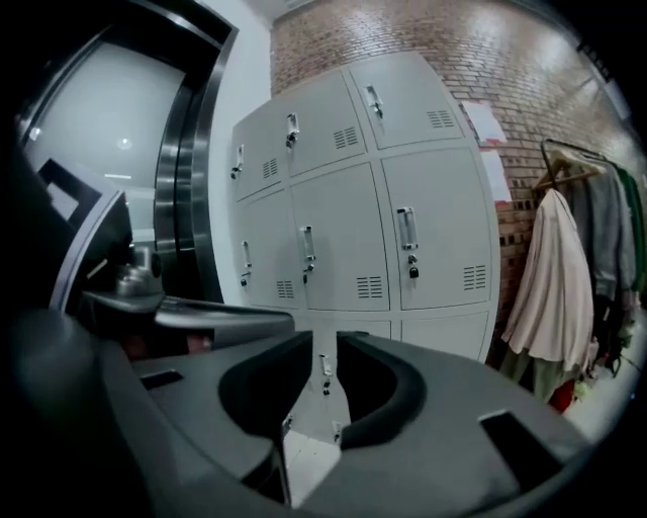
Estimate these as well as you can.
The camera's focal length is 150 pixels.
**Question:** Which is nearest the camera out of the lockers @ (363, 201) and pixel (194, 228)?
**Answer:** lockers @ (363, 201)

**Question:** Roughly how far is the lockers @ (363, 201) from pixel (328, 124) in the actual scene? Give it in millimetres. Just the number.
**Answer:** 286

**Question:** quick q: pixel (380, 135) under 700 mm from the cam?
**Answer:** Yes.

